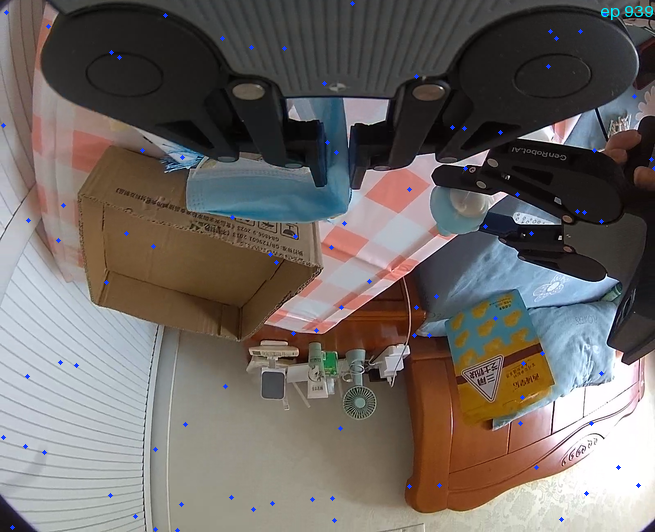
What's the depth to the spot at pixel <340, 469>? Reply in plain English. The camera is 81.6 cm from the spot at pixel <340, 469>.
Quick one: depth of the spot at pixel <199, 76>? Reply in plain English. Somewhere near 4.6 cm.
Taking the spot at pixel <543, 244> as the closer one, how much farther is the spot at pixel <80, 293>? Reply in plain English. Depth difference is 26.8 cm.
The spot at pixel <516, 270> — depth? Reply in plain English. Maybe 66.3 cm.
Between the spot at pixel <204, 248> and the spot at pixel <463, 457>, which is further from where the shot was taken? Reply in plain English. the spot at pixel <463, 457>
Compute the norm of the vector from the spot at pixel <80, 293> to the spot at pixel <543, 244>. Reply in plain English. Somewhere around 74.8 cm.
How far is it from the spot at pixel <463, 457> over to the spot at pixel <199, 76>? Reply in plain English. Roughly 108.4 cm.
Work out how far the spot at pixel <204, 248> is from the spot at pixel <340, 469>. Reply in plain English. About 87.3 cm apart.
